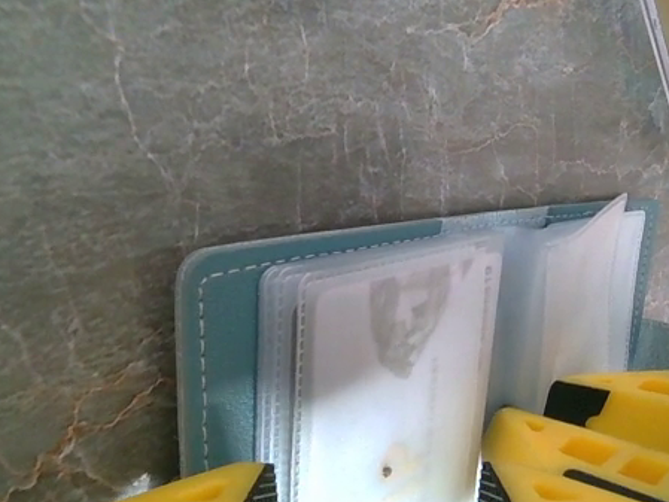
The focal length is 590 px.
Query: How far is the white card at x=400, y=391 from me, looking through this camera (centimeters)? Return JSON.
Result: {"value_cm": 11.3}
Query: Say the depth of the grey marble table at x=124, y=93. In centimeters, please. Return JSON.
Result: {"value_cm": 8.2}
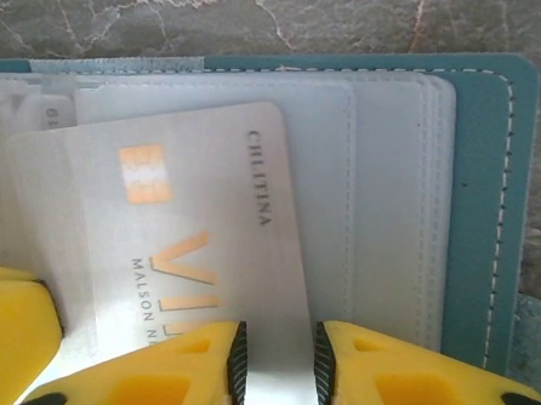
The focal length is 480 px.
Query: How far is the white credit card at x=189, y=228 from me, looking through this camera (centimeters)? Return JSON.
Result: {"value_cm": 9.0}
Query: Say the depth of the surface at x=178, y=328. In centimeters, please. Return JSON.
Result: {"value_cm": 9.7}
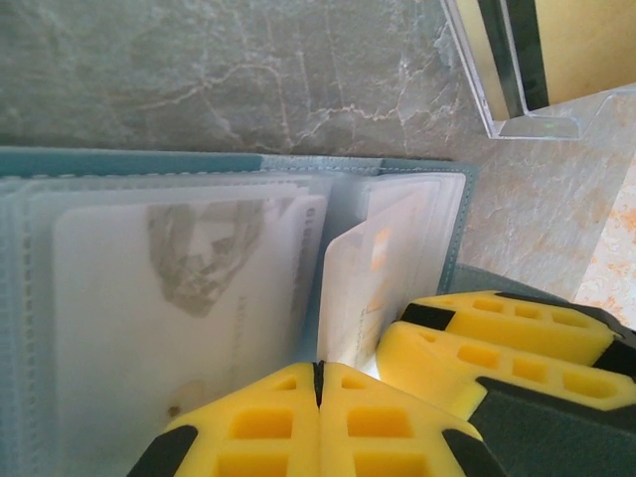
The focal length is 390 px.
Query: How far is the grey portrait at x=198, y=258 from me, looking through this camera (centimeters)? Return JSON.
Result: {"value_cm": 7.1}
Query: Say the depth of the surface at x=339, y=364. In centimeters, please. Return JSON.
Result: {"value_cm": 8.9}
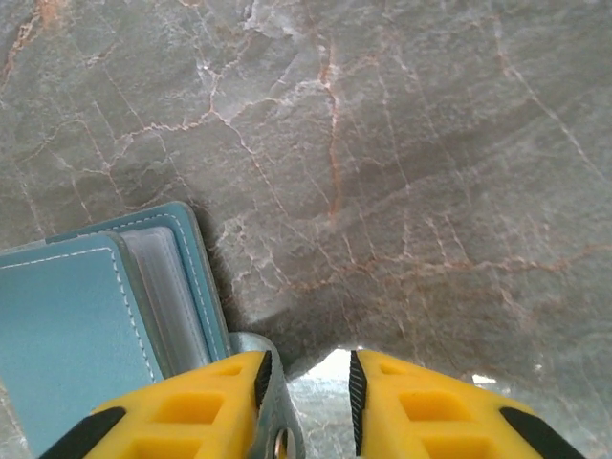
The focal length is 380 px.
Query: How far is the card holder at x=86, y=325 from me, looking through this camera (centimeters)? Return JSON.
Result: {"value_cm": 9.5}
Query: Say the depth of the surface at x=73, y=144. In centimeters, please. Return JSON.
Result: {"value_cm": 11.5}
